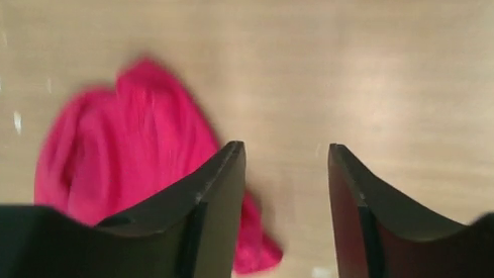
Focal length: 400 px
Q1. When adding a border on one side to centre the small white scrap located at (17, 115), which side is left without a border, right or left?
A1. Right

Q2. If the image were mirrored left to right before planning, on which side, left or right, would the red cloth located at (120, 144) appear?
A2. Right

